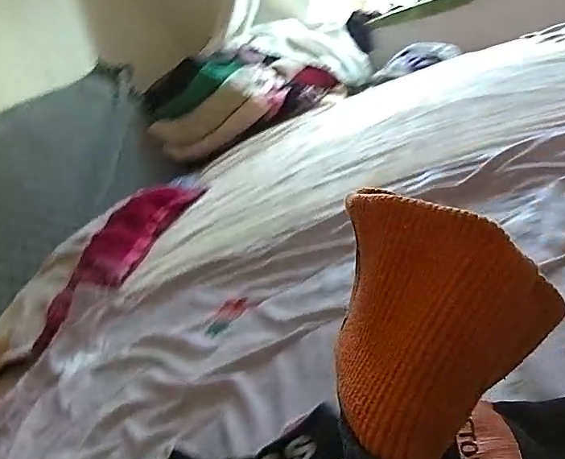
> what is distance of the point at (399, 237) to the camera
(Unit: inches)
3.5 in.
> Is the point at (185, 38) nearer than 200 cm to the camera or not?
No.
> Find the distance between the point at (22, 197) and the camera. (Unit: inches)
52.0 in.
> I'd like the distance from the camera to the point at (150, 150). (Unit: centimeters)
192.0 cm.
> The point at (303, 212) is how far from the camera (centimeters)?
75.0 cm.
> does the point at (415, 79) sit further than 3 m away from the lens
No.
